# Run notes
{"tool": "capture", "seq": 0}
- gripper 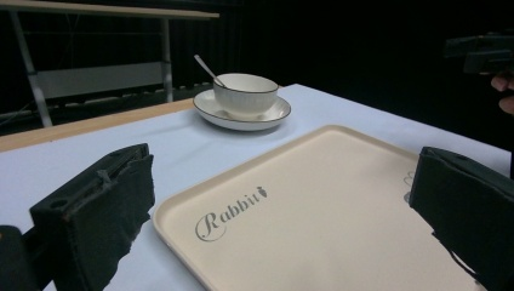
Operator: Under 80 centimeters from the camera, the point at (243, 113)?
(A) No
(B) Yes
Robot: B
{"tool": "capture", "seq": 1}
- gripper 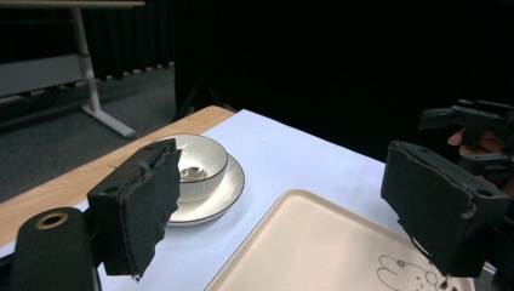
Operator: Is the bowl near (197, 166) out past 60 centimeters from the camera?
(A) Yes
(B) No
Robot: B
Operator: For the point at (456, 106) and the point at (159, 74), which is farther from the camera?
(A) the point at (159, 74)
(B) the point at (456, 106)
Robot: A
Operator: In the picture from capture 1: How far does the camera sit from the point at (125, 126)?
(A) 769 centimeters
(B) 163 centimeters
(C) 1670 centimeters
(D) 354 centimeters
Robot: B
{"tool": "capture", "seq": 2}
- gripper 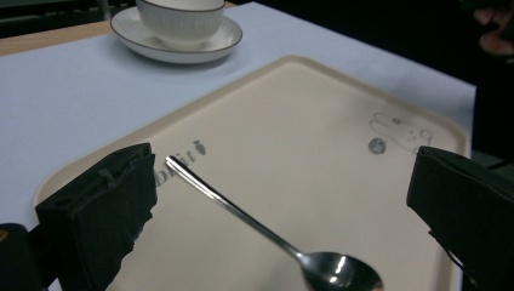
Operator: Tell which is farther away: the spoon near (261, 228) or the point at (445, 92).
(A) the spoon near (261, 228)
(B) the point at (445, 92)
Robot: B
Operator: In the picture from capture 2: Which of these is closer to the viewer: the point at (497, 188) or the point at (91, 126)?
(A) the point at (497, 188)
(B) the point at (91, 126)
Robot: A
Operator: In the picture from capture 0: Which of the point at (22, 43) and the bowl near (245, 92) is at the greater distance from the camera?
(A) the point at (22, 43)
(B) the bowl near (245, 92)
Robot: A
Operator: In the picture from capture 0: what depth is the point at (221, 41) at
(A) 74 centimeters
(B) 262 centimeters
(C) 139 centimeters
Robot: B
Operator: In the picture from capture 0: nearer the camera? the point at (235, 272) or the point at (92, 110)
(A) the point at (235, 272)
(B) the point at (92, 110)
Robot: A
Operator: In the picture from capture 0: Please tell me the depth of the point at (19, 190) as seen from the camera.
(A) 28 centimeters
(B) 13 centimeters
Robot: A
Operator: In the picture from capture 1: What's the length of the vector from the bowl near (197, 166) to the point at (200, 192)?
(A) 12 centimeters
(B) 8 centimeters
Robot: B
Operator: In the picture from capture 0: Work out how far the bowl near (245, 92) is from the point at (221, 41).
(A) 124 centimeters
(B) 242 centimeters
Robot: B
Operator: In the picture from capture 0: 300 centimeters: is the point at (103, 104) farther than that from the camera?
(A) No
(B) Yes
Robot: A
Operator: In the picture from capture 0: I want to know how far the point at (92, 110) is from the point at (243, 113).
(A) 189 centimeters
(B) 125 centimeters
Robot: A
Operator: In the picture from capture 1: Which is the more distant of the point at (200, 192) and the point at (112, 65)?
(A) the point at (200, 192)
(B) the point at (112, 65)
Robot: B
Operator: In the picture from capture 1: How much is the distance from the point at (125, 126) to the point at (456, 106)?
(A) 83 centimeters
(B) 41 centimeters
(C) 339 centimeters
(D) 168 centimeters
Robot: D
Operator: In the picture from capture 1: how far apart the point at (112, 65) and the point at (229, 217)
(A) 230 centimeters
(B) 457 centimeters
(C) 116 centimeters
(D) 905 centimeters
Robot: A
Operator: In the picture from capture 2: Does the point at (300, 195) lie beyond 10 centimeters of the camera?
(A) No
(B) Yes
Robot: B
